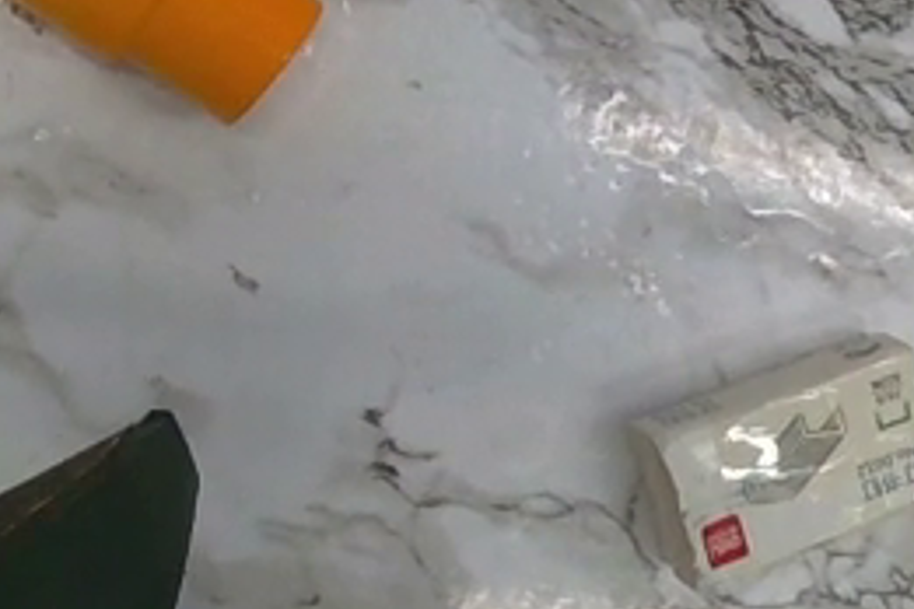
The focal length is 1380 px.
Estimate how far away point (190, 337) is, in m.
0.233
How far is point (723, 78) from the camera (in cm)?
25.9
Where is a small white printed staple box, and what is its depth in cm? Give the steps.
Position in the image: (789, 460)
Edge pixels: (762, 376), (823, 541)
Apparent span = √((823 - 762)² + (541 - 376)²) = 176 px
True span ≈ 3.3 cm
Depth = focal length × true span / apparent span = 1380 × 3.3 / 176 = 25.9 cm
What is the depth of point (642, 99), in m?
0.254
